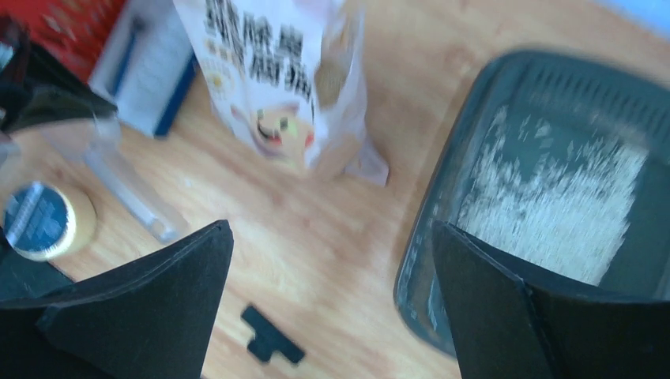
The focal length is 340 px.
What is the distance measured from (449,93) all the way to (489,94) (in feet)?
0.289

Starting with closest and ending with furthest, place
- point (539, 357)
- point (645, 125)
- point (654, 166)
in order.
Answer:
1. point (539, 357)
2. point (645, 125)
3. point (654, 166)

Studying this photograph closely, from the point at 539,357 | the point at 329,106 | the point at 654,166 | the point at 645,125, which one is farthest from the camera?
the point at 654,166

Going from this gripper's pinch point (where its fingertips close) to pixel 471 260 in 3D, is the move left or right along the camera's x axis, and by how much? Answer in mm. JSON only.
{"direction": "right", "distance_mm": 49}

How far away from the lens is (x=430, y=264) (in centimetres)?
34.1

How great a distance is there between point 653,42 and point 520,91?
0.222 metres

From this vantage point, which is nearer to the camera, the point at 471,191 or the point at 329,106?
the point at 329,106

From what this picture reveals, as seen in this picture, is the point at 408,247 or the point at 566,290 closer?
the point at 566,290

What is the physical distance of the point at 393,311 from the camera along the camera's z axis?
0.444m

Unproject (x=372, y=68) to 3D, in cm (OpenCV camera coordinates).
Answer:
(5.5, -15.9, 45.1)

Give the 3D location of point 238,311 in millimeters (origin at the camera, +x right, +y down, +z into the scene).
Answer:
(-128, 169, 462)

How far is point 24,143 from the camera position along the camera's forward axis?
497 millimetres

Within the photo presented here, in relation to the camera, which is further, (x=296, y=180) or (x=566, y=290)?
(x=296, y=180)

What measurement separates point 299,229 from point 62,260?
353 mm

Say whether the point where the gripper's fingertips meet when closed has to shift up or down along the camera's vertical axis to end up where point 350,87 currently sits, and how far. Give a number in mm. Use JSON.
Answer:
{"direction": "up", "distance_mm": 103}

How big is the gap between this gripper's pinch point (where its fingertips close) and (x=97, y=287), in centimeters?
8.6

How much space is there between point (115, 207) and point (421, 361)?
18.57 inches

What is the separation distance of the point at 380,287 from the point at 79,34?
502 millimetres

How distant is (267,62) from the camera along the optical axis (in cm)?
28.1

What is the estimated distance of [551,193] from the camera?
42.2cm

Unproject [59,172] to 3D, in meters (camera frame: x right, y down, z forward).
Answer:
(-0.397, -0.022, 0.490)

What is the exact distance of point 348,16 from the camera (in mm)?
238

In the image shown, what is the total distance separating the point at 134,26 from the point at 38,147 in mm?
235

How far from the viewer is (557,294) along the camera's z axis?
0.067 meters

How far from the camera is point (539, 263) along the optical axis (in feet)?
1.386

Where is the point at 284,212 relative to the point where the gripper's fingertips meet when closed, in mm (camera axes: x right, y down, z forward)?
(-57, 15, 310)

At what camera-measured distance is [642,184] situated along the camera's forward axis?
40.7 cm
